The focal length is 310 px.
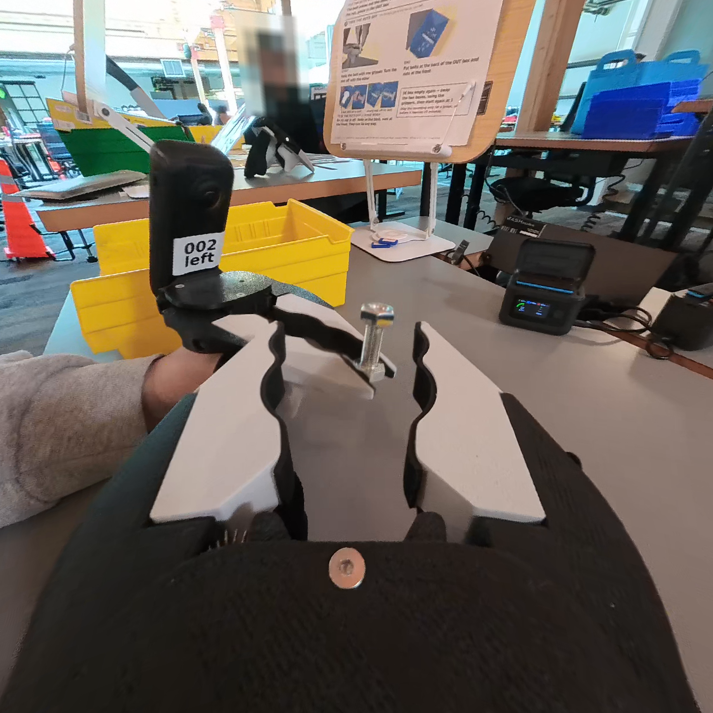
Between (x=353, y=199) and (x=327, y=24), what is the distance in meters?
6.333

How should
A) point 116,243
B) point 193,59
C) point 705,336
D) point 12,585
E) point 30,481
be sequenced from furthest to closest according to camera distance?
point 193,59
point 116,243
point 705,336
point 30,481
point 12,585

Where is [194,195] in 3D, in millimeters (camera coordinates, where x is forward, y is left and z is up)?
(182, 97, 96)

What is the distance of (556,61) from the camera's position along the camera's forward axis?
2093mm

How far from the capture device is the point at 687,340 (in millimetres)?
333

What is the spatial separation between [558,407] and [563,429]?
0.081 feet

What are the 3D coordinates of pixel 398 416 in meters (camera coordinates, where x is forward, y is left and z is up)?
(0.273, -0.036, -0.052)

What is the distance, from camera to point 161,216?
0.183 meters

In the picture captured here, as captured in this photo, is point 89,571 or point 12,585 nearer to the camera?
point 89,571

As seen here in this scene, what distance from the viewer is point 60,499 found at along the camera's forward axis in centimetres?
22.1

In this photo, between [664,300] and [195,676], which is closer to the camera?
[195,676]

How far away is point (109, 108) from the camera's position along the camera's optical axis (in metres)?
0.476

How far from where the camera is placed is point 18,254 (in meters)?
2.464

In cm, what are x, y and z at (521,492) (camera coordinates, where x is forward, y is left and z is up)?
(6.6, -3.4, -2.8)

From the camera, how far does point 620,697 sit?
1.56 inches

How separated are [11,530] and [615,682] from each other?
0.321m

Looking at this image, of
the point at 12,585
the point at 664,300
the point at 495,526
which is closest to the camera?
the point at 495,526

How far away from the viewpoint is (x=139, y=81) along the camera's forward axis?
4802 millimetres

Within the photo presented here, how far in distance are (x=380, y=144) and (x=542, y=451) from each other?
604mm

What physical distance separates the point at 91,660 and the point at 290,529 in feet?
0.568

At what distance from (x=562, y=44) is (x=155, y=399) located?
3.143m

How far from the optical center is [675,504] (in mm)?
209
